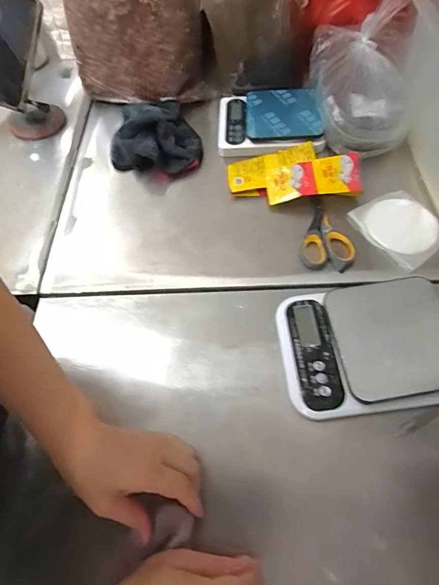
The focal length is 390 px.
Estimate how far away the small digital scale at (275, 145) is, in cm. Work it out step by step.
Edge pixels: (217, 140), (325, 140)
Real size ≈ 18.0 cm
Size in pixels = 325 - 217 = 108 px
Depth = focal length * real size / size in pixels = 390 * 18.0 / 108 = 65.0 cm
